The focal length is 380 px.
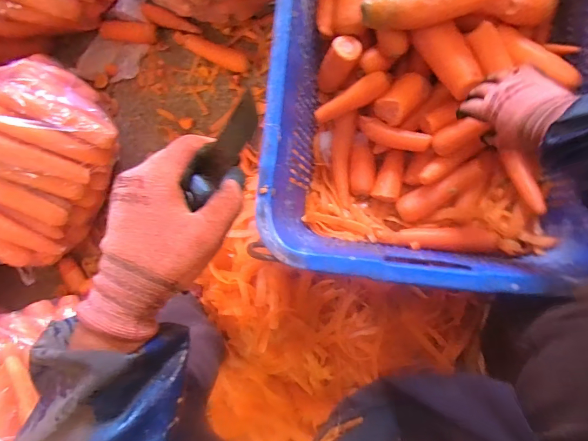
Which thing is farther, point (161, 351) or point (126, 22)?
point (126, 22)

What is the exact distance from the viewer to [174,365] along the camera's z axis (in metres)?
0.28

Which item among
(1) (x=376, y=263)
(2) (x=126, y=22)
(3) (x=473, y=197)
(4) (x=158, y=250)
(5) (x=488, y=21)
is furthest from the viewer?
(2) (x=126, y=22)

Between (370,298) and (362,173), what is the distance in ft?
0.72

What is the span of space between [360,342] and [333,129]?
0.38m

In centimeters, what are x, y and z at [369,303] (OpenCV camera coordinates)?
(12.9, 14.3, 65.4)

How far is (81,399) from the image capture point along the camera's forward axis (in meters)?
0.23

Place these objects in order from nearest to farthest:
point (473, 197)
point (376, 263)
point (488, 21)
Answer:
point (376, 263), point (488, 21), point (473, 197)

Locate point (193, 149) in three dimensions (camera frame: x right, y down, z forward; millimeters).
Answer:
(-68, -47, 256)

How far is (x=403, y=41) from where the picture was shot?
589 millimetres

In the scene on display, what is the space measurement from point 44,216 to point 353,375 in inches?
24.04

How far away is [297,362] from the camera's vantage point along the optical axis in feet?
2.02

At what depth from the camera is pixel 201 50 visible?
2.515 feet

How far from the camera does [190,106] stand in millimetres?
798

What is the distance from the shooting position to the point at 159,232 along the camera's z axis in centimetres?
24.0

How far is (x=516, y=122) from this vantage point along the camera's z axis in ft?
1.37

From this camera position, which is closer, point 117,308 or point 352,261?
point 117,308

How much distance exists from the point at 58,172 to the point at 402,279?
1.905 ft

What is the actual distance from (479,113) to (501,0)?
0.563 feet

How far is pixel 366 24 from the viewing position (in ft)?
1.83

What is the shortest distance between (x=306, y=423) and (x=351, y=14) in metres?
0.69

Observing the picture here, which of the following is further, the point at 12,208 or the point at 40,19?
the point at 40,19

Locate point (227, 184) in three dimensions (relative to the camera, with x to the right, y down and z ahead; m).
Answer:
(-0.046, -0.025, 0.263)
